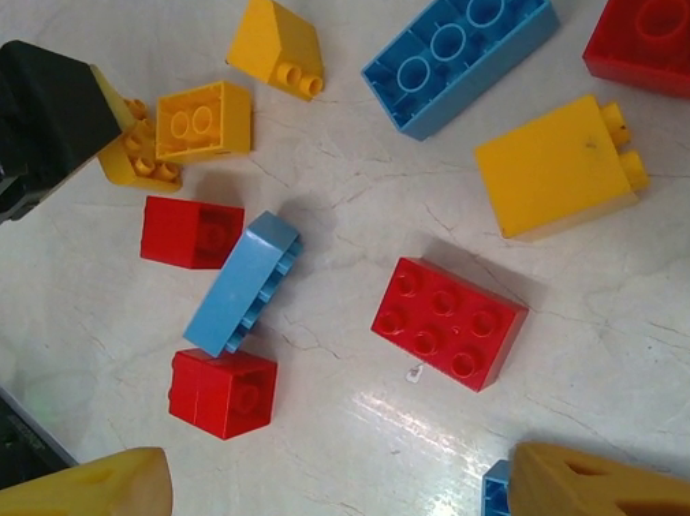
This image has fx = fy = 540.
1. what's the side-to-side gap from the fingers to the small red cube at pixel (186, 234)
Answer in a sentence.
I'd say 69 mm to the left.
2. To line the tool tip up with the yellow block at pixel (556, 172), do you move up or down in the image? Answer in a sentence.
Shift up.
3. Estimate the sideways and vertical offset of the blue brick at pixel (492, 18) from the gripper's line of sight. Answer in a sentence.
Adjust 56 mm to the right and 70 mm up.
4. Tell me whether the jaws would still fall short of the small red cube at pixel (186, 234) once pushed 220 mm along their axis. Yes or no?
no
5. Along the approach axis only, how far from the fingertips to the blue brick at pixel (492, 18)? Answer in a sentence.
It's 144 mm.
